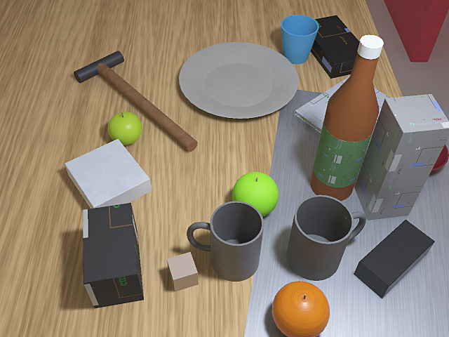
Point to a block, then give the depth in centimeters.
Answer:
(393,258), 73.0 centimeters

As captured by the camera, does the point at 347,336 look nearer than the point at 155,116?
Yes

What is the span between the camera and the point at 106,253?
26.96 inches

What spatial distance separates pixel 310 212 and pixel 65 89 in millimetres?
593

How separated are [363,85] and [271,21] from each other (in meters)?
0.59

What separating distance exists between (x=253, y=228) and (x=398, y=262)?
22.0 centimetres

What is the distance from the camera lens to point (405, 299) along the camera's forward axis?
2.398ft

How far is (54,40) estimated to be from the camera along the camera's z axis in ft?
3.75

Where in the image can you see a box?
(108, 176)

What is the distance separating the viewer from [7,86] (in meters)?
1.04

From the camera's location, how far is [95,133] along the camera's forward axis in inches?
37.38

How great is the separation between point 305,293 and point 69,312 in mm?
342

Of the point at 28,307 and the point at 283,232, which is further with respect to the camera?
the point at 283,232

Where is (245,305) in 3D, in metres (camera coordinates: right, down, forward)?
(0.031, 0.201, 0.723)

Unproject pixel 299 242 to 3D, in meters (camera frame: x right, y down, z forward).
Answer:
(0.108, 0.106, 0.698)

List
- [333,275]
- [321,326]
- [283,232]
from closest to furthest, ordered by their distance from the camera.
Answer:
[321,326] < [333,275] < [283,232]

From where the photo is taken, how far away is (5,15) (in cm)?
121.0

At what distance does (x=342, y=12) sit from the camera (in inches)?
48.51

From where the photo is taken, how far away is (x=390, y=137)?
704 millimetres
